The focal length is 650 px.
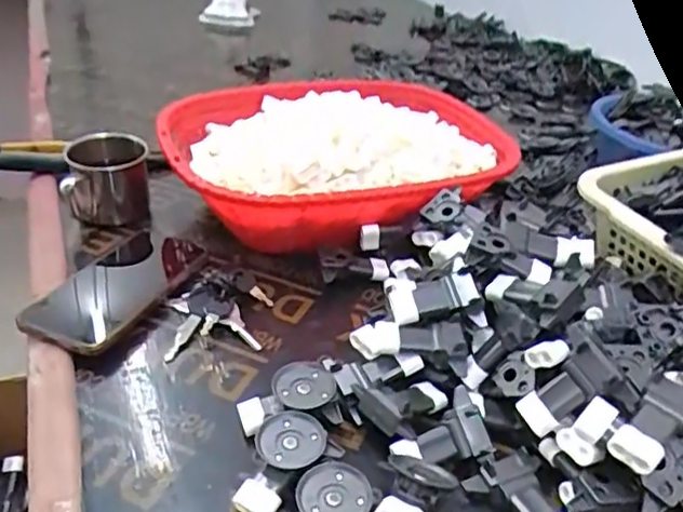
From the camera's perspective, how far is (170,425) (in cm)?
44.0

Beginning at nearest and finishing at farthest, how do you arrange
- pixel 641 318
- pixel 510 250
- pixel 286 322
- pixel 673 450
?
1. pixel 673 450
2. pixel 641 318
3. pixel 510 250
4. pixel 286 322

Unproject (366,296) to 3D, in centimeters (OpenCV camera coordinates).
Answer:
(2.3, 3.6, 57.9)

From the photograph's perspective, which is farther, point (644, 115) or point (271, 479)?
point (644, 115)

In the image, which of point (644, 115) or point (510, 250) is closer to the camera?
point (510, 250)

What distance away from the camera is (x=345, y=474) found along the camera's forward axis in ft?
1.27

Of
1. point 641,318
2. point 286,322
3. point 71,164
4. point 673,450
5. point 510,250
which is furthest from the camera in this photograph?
point 71,164

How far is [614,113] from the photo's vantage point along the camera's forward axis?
0.79 m

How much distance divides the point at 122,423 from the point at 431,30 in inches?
45.37

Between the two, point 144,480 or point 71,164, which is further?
point 71,164

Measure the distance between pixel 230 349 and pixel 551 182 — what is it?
1.539 ft

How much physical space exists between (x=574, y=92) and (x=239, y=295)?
2.532ft

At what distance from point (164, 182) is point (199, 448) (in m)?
0.38

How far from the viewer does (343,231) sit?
60.7 centimetres

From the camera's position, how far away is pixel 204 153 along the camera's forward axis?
0.69m

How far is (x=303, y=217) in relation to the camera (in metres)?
0.56

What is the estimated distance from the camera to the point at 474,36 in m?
1.29

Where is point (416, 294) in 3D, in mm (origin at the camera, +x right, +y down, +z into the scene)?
(56, 29, 481)

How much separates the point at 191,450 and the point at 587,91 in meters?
0.91

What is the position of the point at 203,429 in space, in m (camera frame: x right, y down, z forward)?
(-0.093, 0.118, 0.438)

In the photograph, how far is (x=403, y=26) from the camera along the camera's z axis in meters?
1.47

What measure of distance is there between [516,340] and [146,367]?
0.27m

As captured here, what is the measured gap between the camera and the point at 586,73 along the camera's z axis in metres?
1.07
